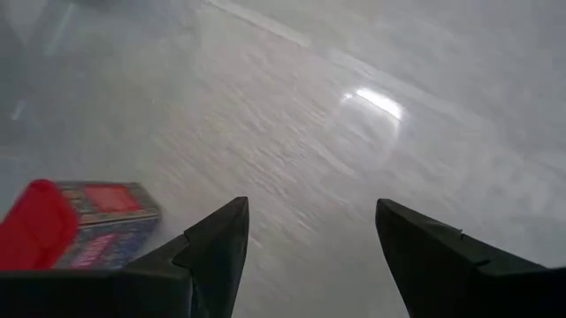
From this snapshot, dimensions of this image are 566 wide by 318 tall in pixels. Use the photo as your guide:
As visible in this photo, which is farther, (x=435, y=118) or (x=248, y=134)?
(x=248, y=134)

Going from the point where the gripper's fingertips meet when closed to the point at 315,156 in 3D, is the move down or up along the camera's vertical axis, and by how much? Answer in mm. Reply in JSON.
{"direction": "up", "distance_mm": 22}

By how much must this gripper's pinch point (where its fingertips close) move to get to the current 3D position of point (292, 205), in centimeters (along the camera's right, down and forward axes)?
(-0.6, 1.5, 10.7)

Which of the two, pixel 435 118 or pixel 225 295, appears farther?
pixel 435 118

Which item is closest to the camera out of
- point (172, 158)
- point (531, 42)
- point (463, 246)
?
point (463, 246)

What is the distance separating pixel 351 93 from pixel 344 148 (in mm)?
41

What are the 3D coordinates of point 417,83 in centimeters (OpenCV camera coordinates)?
(9.1, -5.4, 19.7)

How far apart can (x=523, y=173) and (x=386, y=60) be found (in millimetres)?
114

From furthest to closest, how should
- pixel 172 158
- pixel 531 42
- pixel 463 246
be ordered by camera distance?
1. pixel 172 158
2. pixel 531 42
3. pixel 463 246

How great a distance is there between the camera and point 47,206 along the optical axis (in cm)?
17.8

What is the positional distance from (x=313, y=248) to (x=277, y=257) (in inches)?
1.15

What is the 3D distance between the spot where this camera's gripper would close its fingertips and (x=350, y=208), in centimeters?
10.2

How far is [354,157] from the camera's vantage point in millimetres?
205

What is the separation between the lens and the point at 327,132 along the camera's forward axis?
21.2 cm

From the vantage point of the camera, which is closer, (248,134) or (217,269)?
(217,269)

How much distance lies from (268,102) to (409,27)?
0.380ft

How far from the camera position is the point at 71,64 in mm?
299

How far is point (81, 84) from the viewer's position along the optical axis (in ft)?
0.956

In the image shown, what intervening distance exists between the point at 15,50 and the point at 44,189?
260 millimetres

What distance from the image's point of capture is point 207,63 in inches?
9.78

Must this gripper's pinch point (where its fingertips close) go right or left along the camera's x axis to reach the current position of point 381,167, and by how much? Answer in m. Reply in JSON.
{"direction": "right", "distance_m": 0.056}

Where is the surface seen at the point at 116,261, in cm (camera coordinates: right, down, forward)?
(-14.1, 8.3, 23.5)

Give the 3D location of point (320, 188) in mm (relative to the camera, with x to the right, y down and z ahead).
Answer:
(25, 20, 211)

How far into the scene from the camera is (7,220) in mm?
182

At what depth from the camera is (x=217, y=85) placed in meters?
0.243

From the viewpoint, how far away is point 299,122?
219mm

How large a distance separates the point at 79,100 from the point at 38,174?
9.2 cm
